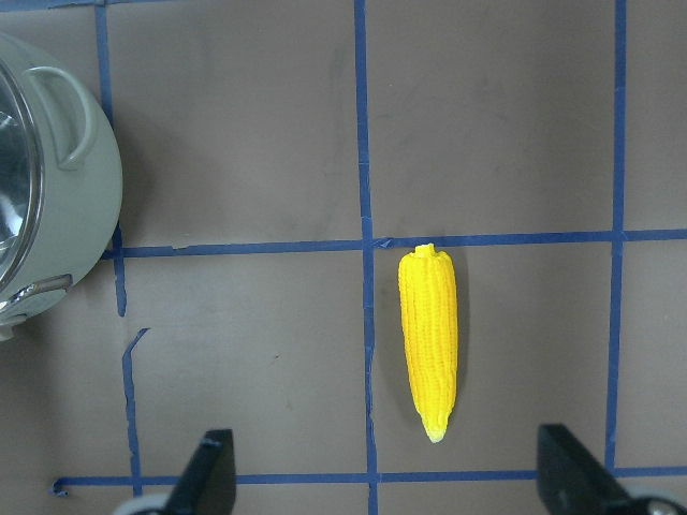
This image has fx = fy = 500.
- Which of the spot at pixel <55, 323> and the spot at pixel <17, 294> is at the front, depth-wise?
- The spot at pixel <17, 294>.
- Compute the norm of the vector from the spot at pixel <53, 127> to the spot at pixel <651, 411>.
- Approx. 56.5 cm.
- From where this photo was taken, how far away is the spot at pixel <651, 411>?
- Approx. 47.4 cm.
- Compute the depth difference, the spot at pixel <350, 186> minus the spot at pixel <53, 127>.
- Approx. 11.4 cm.
